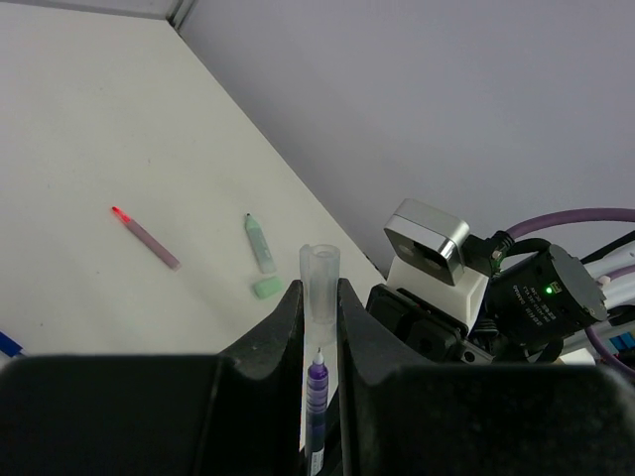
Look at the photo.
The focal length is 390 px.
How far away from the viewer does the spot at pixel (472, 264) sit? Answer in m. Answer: 0.209 m.
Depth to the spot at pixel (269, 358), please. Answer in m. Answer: 0.077 m.
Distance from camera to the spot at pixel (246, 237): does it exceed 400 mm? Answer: Yes.
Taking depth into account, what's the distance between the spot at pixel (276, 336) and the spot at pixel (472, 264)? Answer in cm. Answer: 14.9 cm.
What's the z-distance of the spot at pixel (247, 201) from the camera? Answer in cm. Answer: 63.5 cm.
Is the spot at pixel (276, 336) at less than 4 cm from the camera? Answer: No.
